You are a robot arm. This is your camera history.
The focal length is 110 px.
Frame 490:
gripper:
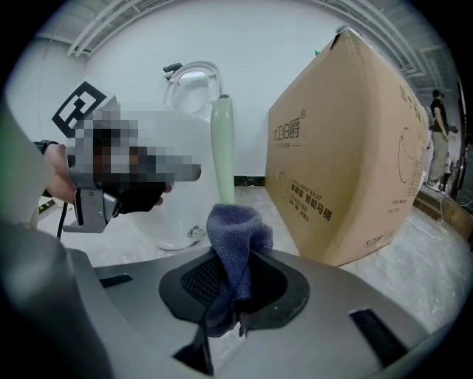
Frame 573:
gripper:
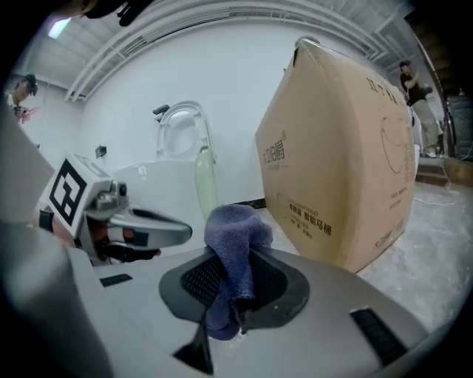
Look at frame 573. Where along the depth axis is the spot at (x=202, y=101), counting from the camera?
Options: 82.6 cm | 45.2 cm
82.6 cm
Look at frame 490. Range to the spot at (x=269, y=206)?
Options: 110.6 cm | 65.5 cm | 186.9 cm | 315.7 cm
65.5 cm
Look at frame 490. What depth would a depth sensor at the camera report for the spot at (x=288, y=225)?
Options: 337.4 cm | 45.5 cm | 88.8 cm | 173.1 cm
45.5 cm
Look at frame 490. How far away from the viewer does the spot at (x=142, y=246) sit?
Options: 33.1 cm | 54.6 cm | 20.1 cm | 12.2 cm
33.1 cm
